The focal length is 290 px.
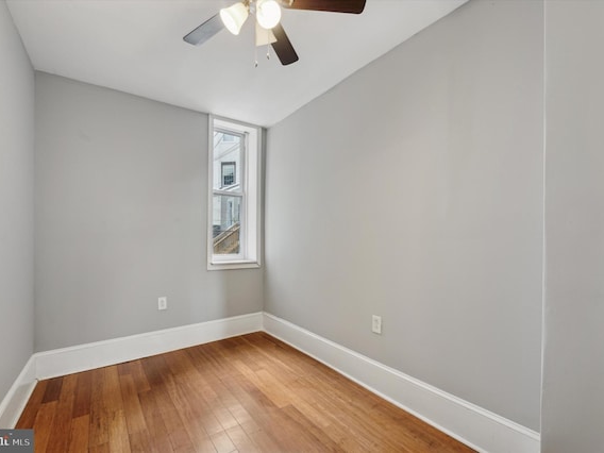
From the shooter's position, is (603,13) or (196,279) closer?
(603,13)

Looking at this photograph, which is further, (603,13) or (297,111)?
(297,111)

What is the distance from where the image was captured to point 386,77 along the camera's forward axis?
2086mm

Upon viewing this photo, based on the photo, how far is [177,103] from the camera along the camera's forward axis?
2.89 m

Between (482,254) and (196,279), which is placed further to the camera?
(196,279)

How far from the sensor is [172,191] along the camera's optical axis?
115 inches

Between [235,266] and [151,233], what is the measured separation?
926mm

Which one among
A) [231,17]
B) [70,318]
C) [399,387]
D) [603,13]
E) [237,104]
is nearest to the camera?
[603,13]

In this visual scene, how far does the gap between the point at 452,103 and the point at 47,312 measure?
3.27 m

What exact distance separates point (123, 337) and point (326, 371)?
1.83 m

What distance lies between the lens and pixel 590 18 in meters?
0.74

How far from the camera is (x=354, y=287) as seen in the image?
2328 millimetres

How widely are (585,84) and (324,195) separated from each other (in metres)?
1.96

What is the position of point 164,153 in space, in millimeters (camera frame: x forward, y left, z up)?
(2873, 1351, 715)

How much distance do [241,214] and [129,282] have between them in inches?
55.4

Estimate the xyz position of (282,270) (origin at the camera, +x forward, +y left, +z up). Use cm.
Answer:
(319, 22, -48)

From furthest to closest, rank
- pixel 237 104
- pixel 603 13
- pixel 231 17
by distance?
pixel 237 104 > pixel 231 17 > pixel 603 13

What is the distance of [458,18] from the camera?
1669mm

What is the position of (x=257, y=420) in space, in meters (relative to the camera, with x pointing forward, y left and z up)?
(1.80, 0.27, -1.19)

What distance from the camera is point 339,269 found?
8.13ft

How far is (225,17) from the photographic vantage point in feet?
4.46

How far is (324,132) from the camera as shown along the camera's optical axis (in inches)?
104

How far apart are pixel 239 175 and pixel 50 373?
251 centimetres
